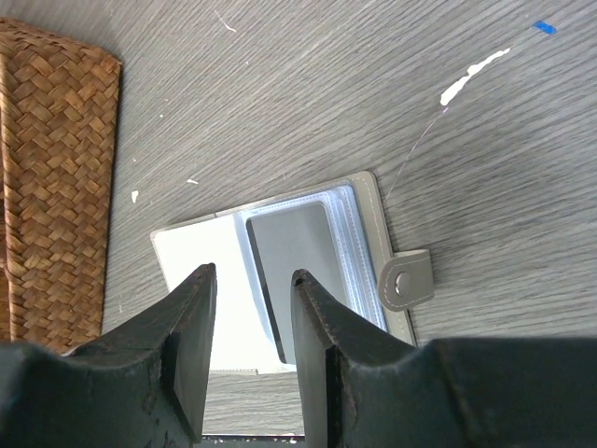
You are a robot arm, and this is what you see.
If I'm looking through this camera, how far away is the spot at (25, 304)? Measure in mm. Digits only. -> 277
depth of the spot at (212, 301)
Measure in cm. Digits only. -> 13.0
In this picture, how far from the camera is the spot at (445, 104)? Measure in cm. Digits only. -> 17.5
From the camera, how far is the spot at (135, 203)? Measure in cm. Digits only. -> 29.7
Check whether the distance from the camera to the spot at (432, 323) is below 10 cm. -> no
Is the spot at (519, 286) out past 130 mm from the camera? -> yes
